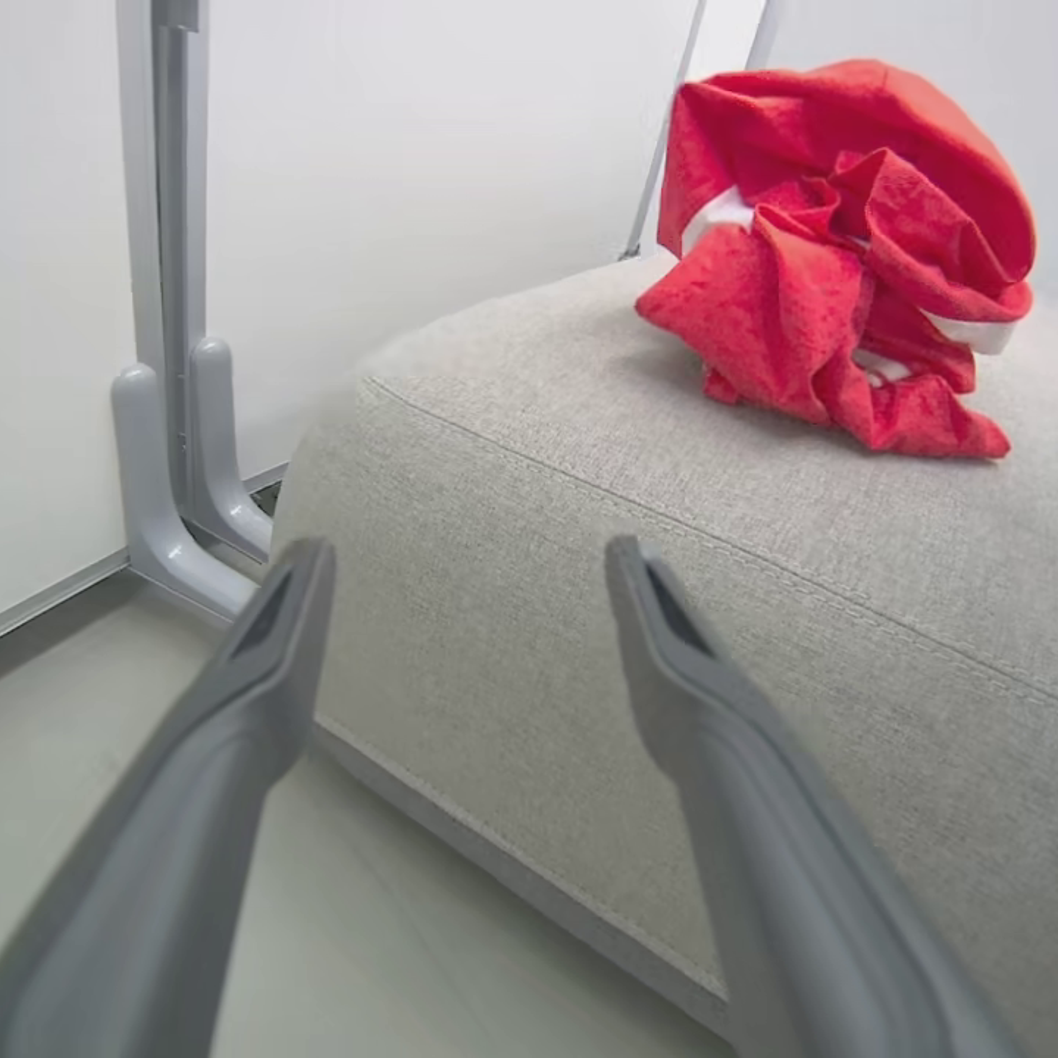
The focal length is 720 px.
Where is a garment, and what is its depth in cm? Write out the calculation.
Location: (845, 218)
Edges: (661, 223), (1024, 278)
Apparent span = sqrt((1024 - 661)^2 + (278 - 223)^2) = 367 px
Real span: about 18.0 cm
Distance from the camera = focal length * real span / apparent span = 720 * 18.0 / 367 = 35.3 cm
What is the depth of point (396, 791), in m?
0.46
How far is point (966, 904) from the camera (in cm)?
26.3
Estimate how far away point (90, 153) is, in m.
0.45
